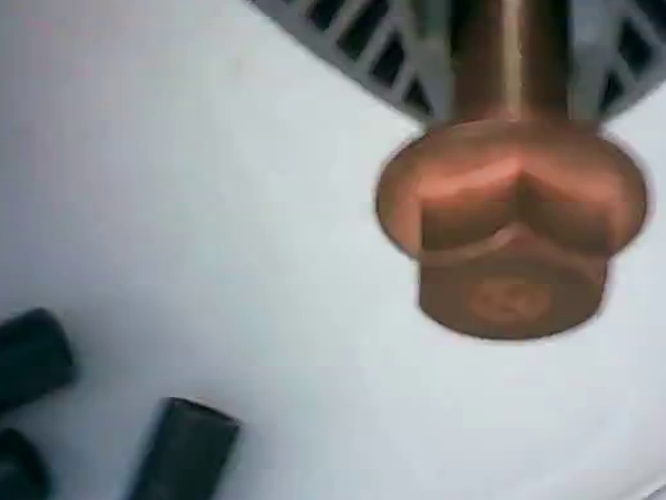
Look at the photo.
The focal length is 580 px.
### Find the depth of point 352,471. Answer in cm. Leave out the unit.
28.6

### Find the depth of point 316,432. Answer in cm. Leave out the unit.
28.7

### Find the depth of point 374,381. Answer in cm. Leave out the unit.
28.3

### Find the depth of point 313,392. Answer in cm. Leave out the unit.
28.6

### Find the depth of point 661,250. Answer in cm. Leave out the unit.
26.6

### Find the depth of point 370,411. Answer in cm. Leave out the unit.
28.4

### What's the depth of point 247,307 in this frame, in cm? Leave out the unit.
28.6

